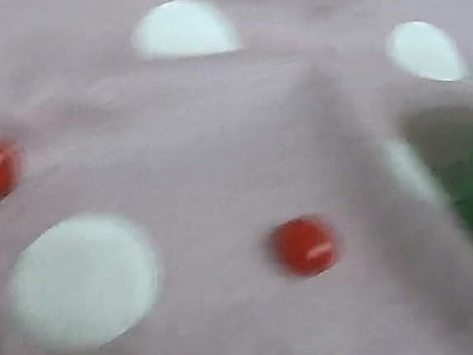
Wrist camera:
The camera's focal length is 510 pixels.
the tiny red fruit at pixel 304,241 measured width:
2.9 centimeters
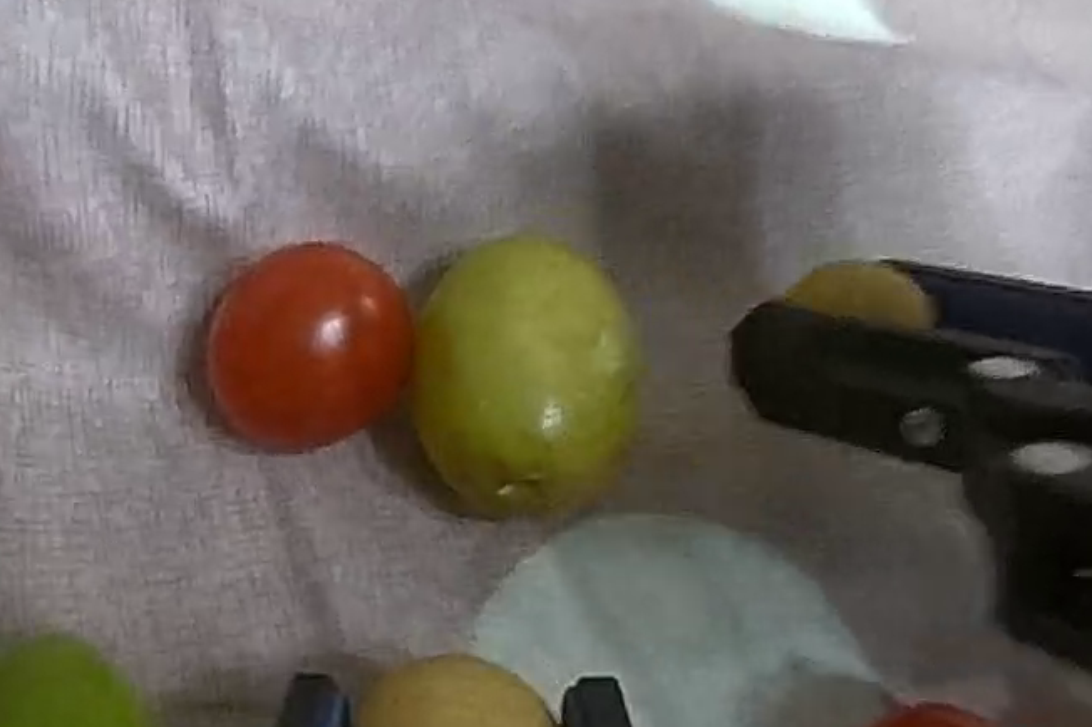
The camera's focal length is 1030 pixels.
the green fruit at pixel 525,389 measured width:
3.3 centimeters
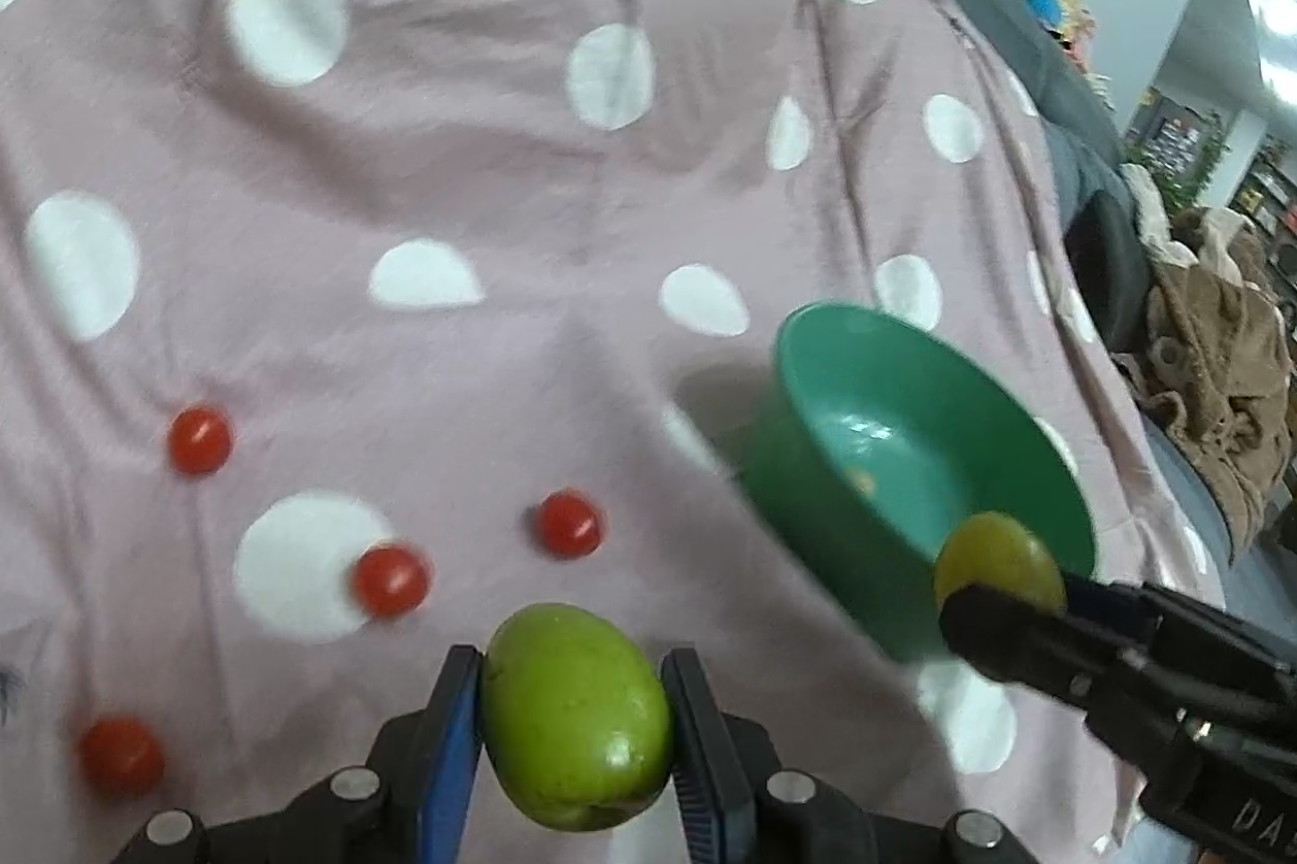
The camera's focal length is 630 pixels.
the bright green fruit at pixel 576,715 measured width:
3.1 centimeters
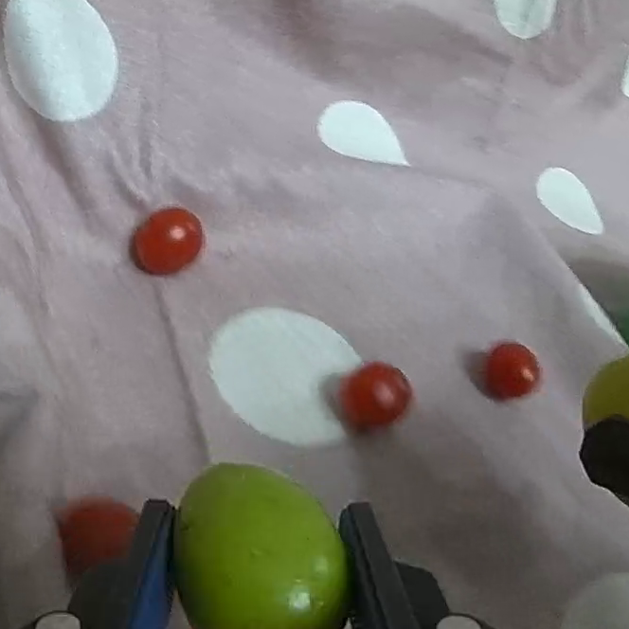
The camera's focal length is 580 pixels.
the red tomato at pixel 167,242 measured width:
3.4 centimeters
